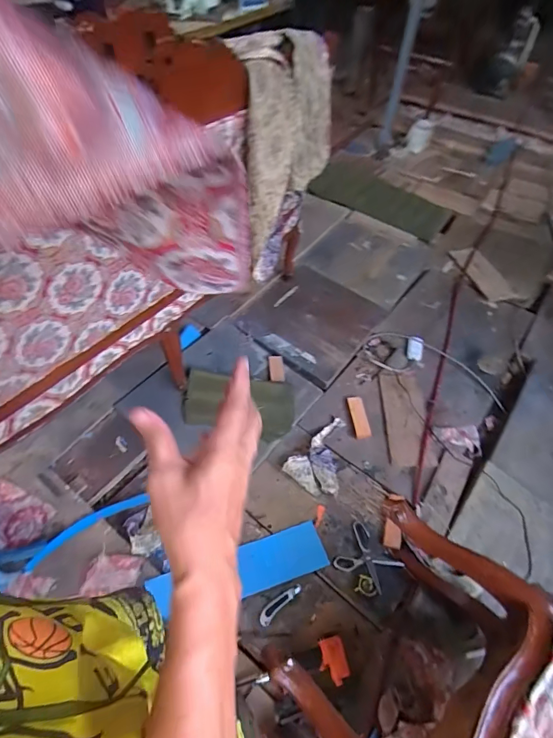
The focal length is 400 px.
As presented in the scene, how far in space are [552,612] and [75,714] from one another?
2.551 ft

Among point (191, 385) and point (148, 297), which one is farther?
point (191, 385)

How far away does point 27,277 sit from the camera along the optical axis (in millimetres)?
784

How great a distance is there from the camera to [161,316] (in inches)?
50.46

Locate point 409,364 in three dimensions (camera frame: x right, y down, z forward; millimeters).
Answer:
(599, -22, 1775)

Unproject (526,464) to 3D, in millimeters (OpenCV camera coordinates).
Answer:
(913, 350, 1444)

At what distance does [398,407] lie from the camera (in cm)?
159.7

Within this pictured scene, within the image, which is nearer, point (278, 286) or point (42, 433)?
point (42, 433)

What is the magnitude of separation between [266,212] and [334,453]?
0.882 metres

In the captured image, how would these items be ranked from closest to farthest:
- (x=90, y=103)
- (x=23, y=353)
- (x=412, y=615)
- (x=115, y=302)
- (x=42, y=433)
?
(x=90, y=103) < (x=23, y=353) < (x=115, y=302) < (x=412, y=615) < (x=42, y=433)

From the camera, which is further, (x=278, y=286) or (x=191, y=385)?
(x=278, y=286)

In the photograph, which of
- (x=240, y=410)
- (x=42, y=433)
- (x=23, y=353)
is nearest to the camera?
(x=240, y=410)

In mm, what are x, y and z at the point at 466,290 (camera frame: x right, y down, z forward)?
(992, -413, 2069)

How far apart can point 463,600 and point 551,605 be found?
52.5 centimetres

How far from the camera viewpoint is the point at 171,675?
257 mm

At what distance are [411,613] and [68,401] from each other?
3.840 feet

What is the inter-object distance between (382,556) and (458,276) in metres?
1.540

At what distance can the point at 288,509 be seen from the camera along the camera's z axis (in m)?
1.349

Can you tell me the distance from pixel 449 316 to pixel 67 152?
2029mm

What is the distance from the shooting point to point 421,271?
2120 mm

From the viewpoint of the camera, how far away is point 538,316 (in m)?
1.951

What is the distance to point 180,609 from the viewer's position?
0.271 m

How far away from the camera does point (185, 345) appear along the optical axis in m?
1.755
